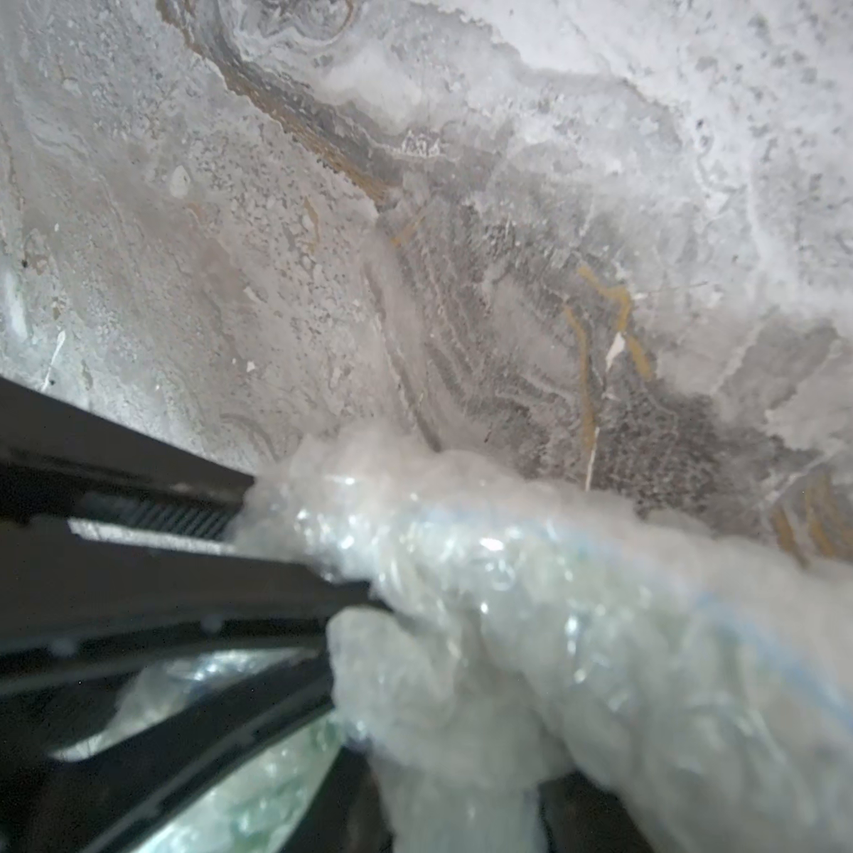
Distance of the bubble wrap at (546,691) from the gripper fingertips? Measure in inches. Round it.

1 inch

